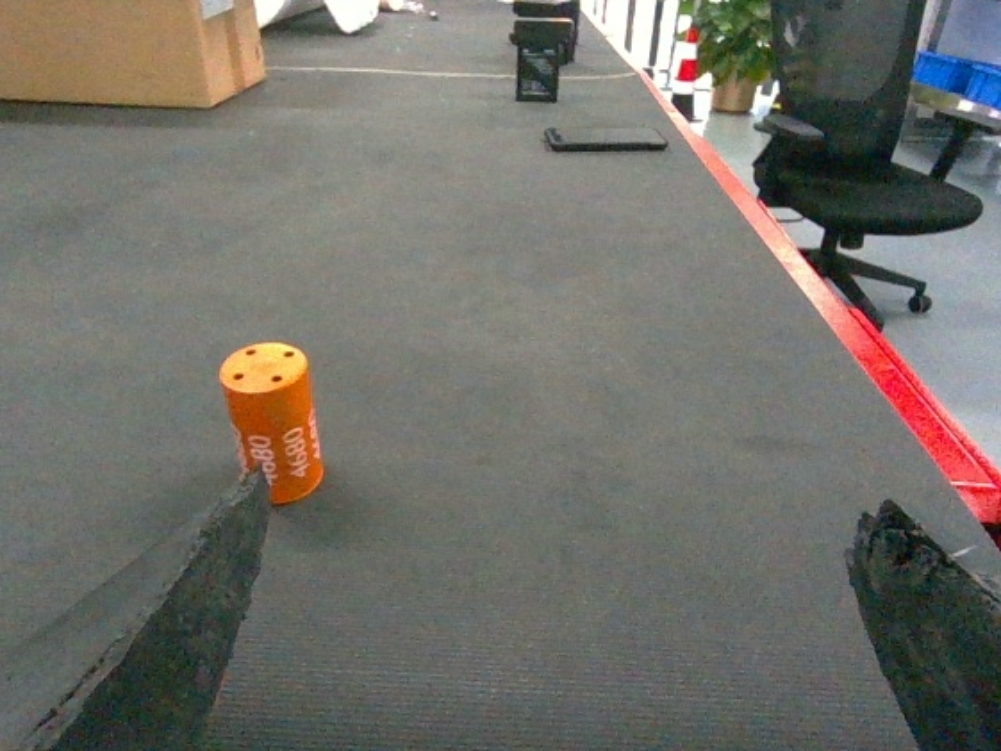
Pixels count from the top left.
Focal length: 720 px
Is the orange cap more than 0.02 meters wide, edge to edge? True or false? True.
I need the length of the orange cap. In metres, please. 0.091
